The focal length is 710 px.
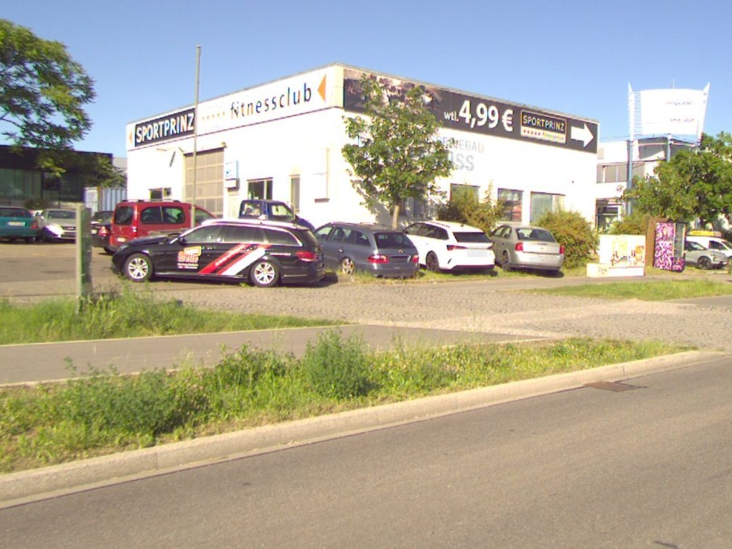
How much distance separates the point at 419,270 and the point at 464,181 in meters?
6.56

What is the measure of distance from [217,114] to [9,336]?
2159cm

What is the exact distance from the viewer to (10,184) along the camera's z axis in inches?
1734

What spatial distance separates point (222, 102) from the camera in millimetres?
28748

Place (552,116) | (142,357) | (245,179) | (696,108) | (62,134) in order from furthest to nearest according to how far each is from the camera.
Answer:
(696,108) → (62,134) → (552,116) → (245,179) → (142,357)

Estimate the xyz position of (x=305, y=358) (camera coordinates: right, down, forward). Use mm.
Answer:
(-564, 758, 6765)

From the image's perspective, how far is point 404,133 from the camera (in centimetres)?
2151

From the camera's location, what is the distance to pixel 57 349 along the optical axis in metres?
8.16

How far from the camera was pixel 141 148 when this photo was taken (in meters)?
35.8

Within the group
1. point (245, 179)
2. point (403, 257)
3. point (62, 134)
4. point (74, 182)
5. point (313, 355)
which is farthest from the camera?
point (74, 182)

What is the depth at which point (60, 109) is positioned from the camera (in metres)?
42.7

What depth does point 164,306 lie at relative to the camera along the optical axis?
10597 millimetres

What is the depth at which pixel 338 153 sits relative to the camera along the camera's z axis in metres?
23.1

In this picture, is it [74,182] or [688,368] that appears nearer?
[688,368]

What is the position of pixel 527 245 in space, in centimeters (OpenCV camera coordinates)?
(494, -87, 2160)

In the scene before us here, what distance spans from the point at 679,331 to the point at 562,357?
379 cm

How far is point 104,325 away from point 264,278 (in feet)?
21.0

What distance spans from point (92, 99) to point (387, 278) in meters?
30.9

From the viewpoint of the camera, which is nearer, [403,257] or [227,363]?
[227,363]

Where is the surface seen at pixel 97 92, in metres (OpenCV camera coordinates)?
(-15.81, -10.33, 42.26)

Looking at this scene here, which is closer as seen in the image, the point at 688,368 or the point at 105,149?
the point at 688,368

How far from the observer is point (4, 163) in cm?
4369

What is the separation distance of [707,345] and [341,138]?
14.7m
